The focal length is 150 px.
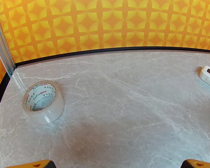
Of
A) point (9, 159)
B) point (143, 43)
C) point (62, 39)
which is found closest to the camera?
point (9, 159)

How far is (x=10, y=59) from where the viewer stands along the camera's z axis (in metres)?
0.449

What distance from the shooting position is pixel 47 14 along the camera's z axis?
1.246 ft

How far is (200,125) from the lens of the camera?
258mm

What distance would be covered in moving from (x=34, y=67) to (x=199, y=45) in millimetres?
632

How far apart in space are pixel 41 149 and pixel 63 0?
388 mm

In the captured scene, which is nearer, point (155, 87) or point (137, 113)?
point (137, 113)

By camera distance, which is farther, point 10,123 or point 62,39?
point 62,39

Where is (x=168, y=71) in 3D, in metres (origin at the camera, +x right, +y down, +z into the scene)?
(0.179, -0.038, 0.385)

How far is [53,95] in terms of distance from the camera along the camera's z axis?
34.0 centimetres

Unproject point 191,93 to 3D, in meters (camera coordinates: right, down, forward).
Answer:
(0.222, 0.021, 0.323)

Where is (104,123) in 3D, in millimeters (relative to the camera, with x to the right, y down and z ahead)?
(-1, 79, 283)

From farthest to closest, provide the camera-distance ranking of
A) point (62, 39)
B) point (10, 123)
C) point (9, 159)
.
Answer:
point (62, 39)
point (10, 123)
point (9, 159)

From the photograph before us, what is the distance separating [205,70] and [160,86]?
6.27 inches

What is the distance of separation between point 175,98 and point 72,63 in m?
0.304

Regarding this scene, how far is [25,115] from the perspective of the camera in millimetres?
306

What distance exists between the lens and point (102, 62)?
0.424 metres

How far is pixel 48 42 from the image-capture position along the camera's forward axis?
449 mm

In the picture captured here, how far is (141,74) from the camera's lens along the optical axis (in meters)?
0.379

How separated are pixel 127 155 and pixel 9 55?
0.507m

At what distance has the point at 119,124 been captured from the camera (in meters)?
0.279

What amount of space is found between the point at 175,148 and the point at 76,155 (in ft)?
0.611
